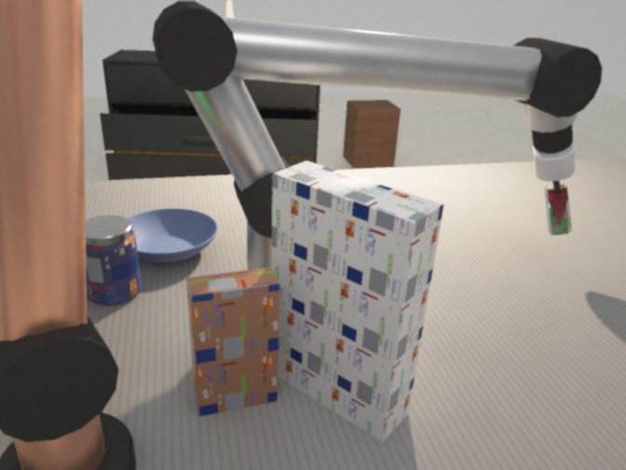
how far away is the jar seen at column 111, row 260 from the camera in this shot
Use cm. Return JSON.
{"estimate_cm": 78.5}
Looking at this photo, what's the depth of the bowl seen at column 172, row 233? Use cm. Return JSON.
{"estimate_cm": 102.9}
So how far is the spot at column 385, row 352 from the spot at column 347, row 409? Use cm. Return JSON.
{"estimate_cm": 11.3}
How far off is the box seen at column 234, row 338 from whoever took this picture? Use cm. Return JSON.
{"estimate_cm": 60.2}
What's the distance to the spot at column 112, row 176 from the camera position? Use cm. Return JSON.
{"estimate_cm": 208.6}
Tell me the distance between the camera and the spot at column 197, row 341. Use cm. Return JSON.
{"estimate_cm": 58.8}
